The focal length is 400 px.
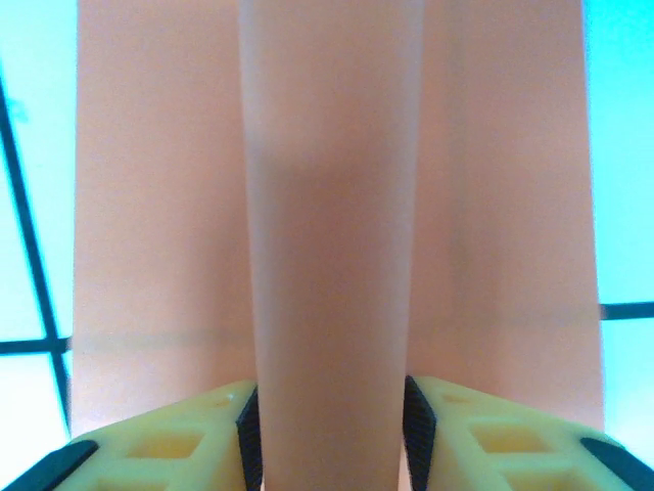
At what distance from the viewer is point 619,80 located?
0.270ft

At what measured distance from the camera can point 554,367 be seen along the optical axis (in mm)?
95

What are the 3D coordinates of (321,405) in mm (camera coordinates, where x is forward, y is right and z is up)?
(73, -1, -28)

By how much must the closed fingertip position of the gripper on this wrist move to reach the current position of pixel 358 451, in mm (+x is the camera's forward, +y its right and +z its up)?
(-16, 4, -4)

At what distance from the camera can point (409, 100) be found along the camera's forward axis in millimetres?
64

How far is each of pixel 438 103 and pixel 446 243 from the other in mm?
30

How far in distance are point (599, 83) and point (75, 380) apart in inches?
5.50

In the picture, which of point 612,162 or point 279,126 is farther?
point 612,162

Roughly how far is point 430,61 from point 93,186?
0.262 feet

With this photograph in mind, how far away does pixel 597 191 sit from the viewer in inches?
3.42

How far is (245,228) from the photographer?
0.303ft

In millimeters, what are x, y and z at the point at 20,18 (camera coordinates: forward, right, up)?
(86, -66, 49)

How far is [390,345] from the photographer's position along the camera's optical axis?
2.89 inches

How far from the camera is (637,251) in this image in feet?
0.29

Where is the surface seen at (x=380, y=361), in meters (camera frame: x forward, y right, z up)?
(0.073, 0.010, -0.020)

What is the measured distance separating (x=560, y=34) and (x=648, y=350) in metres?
0.07

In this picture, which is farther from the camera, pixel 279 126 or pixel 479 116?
pixel 479 116

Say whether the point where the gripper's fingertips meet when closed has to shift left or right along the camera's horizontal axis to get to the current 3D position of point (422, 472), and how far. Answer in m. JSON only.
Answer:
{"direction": "right", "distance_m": 0.017}

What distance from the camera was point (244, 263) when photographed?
0.09 m

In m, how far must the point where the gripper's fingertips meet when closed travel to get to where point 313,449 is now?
0.02

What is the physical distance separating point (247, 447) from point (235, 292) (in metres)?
0.03

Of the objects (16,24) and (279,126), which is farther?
(16,24)

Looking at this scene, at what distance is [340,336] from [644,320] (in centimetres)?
7.4

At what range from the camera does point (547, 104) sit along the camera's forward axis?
0.276 feet
